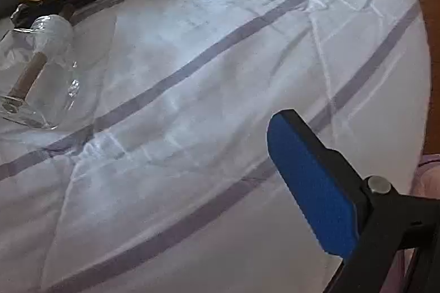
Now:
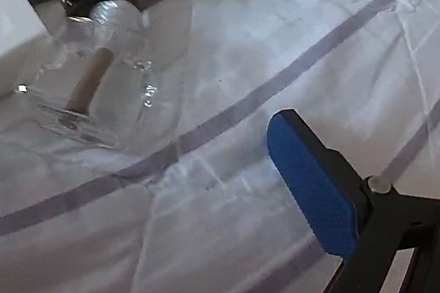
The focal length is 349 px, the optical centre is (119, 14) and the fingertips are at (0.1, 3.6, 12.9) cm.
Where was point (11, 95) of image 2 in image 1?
out of view
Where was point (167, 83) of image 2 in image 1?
[91, 78]
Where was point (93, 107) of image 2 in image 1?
[29, 97]
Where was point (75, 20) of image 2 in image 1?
[19, 31]
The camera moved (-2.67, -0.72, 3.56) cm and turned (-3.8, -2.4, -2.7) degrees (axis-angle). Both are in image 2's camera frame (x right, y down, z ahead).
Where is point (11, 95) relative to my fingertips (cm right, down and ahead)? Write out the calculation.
In image 1: out of view, so can't triangulate
Estimated depth ≈ 13.4 cm
Right of the camera ≈ -4.4 cm
Down from the camera ≈ 3.3 cm
Offset = (right, down, depth) − fingertips = (-4.4, 3.3, 13.4) − (0.1, 3.6, 12.9) = (-4.5, -0.3, 0.5) cm
Between the fingers? maybe
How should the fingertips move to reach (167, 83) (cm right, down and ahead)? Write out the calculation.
In image 1: (91, 78)
Lens distortion: small
With the camera's turn undone = (91, 78) rotated by (3.8, 2.4, 2.7) degrees = (103, 53)
Parallax in x = 103 − 167 = -64 px
Pixels from centre = 103 − 119 = -16 px
Depth = (focal length × move right − pixels from centre × move ahead) / parallax = (349 × (-2.67) − (-16) × 3.56) / (-64) = (-931.83 − (-56.96)) / (-64) = -874.87 / (-64) = 13.7 cm
Right of the camera = (x − centre x) × depth / focal length = (167 − 119) × 13.7 / 349 = 1.9 cm
Down from the camera = (y − centre y) × depth / focal length = (83 − 14) × 13.7 / 349 = 2.7 cm
Offset = (right, down, depth) − fingertips = (1.9, 2.7, 13.7) − (0.1, 3.6, 12.9) = (1.8, -0.9, 0.8) cm
Between the fingers? maybe
